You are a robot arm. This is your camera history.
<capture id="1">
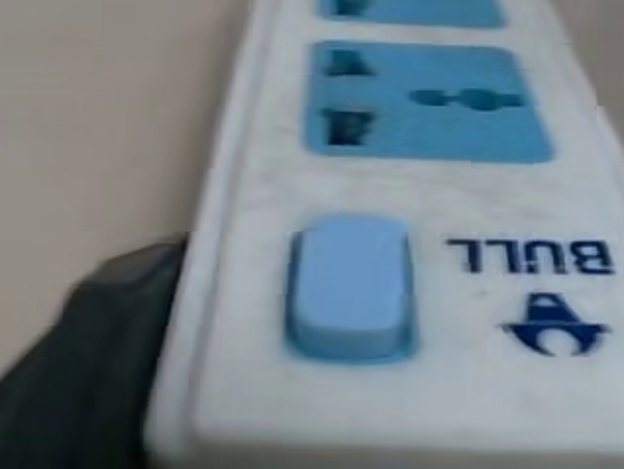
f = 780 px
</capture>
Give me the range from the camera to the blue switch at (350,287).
7.9 cm
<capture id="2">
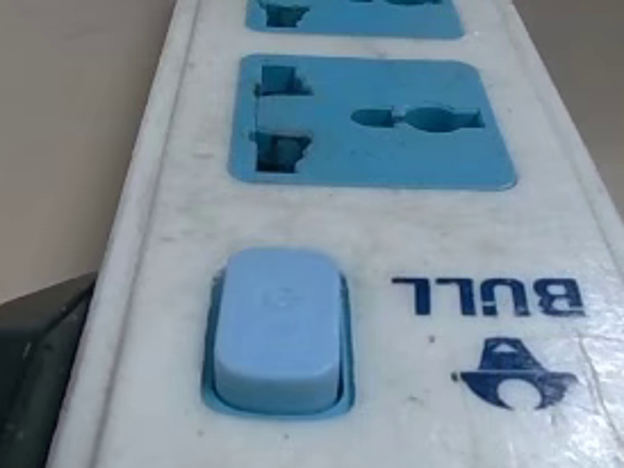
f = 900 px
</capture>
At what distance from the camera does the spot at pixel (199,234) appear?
9.3 cm
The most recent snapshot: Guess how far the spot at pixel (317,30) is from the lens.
13.7 cm
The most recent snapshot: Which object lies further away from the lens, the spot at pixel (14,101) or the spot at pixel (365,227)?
the spot at pixel (14,101)
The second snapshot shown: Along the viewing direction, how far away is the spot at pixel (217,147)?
10.8 cm
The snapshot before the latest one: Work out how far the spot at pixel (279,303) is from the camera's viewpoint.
8.1 cm
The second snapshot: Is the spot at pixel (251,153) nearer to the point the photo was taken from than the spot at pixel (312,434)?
no
